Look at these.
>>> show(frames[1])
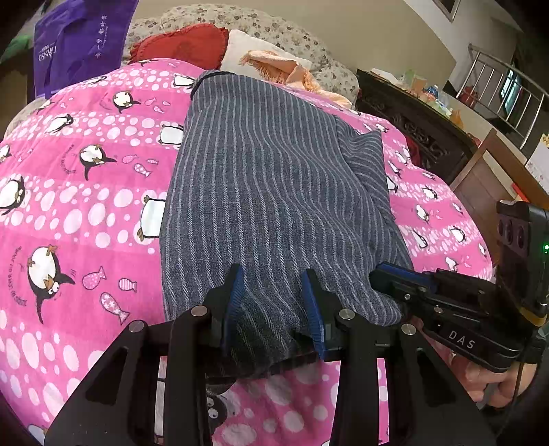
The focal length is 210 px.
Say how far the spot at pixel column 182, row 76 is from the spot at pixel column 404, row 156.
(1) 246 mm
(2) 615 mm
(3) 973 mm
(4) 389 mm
2
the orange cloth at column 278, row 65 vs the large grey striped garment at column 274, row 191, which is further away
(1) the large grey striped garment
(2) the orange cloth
2
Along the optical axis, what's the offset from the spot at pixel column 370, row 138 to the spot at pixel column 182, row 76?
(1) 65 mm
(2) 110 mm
1
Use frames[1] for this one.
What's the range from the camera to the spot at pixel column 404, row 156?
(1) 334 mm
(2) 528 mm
2
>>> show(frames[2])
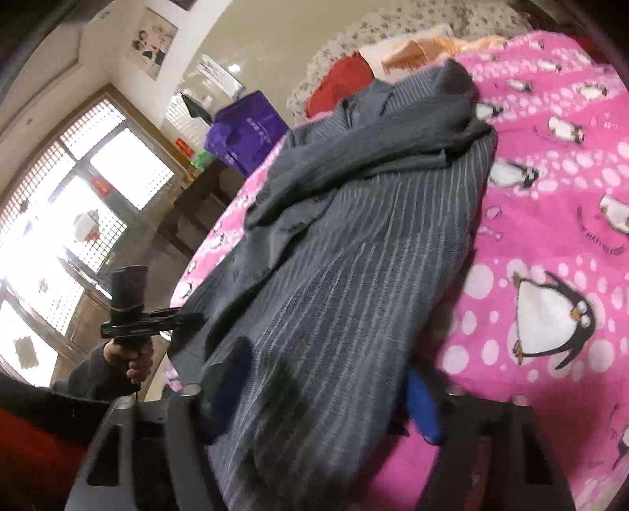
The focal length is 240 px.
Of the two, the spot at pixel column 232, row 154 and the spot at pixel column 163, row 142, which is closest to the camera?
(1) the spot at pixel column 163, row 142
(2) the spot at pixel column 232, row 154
2
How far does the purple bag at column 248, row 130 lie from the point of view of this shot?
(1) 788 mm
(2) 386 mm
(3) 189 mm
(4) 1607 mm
1
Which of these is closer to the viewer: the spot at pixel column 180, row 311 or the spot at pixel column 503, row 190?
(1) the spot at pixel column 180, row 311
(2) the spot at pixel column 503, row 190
2
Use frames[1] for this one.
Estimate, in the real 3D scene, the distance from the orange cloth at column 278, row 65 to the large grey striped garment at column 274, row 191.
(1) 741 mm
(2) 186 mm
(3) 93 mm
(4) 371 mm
1
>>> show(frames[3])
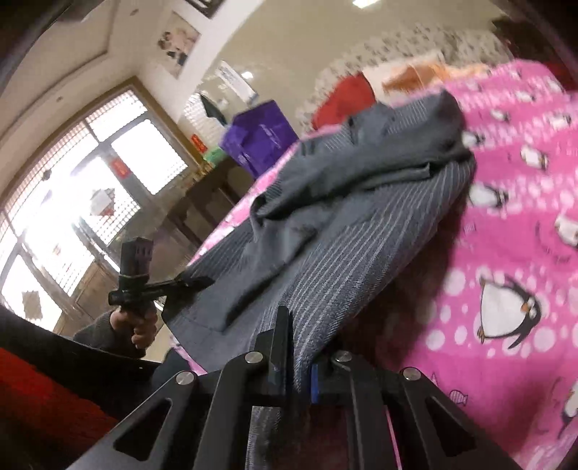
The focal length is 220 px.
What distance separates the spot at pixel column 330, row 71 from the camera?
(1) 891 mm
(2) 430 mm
1
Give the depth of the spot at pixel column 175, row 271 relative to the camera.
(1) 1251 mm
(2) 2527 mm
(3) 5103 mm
2
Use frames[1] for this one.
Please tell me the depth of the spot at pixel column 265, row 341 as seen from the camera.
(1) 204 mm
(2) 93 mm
2
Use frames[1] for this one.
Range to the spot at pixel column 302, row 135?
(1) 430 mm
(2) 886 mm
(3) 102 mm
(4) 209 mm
4
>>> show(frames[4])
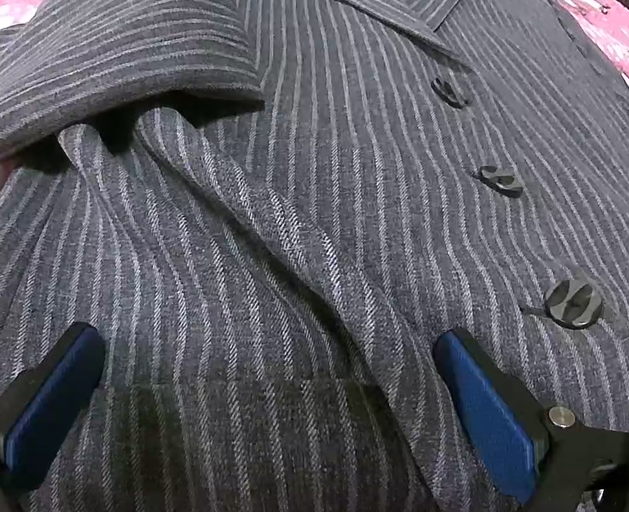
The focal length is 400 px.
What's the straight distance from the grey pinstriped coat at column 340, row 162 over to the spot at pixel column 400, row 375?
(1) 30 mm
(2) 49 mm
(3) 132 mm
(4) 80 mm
4
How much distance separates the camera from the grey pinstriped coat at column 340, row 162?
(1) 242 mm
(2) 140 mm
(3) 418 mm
2
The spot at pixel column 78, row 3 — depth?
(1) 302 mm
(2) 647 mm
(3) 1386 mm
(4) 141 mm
4
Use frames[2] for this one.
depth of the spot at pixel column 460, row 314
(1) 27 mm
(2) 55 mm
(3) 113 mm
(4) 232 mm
3
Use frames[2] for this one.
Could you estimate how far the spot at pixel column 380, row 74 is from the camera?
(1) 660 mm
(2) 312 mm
1
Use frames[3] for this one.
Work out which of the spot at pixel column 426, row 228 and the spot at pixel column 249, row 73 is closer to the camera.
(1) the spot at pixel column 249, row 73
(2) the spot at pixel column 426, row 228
2
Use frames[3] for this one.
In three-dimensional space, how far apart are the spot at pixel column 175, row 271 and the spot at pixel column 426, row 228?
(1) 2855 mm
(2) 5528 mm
1
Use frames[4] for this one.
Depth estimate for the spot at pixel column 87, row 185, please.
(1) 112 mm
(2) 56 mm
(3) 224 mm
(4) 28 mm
1
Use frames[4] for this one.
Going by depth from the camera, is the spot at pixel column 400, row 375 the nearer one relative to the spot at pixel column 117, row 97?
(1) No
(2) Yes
2
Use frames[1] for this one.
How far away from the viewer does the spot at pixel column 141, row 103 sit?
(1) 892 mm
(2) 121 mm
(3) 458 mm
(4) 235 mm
4
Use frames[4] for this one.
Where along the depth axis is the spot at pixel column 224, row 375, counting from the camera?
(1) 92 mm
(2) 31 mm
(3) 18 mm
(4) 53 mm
1
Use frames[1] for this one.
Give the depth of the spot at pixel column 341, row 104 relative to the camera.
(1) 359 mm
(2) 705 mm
2
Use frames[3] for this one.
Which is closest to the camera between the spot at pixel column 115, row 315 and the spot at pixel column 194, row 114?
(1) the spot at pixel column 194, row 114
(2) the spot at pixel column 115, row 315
2
